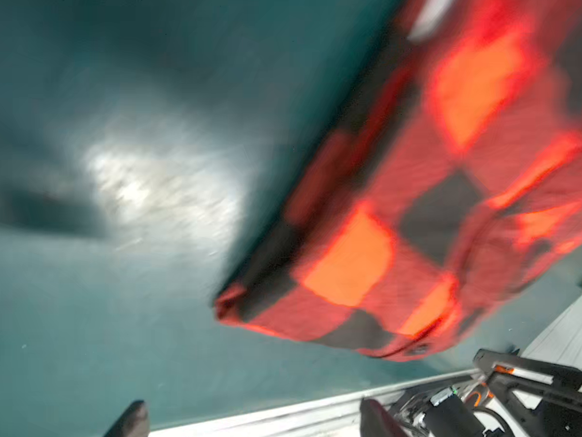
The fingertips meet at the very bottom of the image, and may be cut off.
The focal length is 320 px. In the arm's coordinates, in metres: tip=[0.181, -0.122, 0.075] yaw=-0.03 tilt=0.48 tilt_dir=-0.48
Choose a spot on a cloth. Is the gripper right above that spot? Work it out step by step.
Cloth: at (497, 131)
Going straight down, the gripper lands at: (188, 277)
Error right in the picture ≈ 0.134 m
Error up in the picture ≈ 0.048 m
Picture right, in the arm's axes = (cos(yaw), sin(yaw)) = (cos(-0.03), sin(-0.03)) = (1.000, -0.030)
Picture up, in the arm's axes = (-sin(yaw), cos(yaw)) = (0.030, 1.000)
Move = error right × picture right + error up × picture up = 0.134 × (1.000, -0.030) + 0.048 × (0.030, 1.000) = (0.135, 0.044) m
New position = tip + move = (0.181, -0.122) + (0.135, 0.044) = (0.316, -0.078) m
Distance to move = √(0.135² + 0.044²) = 0.142 m
Lined up (within 0.02 m)? 0.142 ≥ 0.02, so no
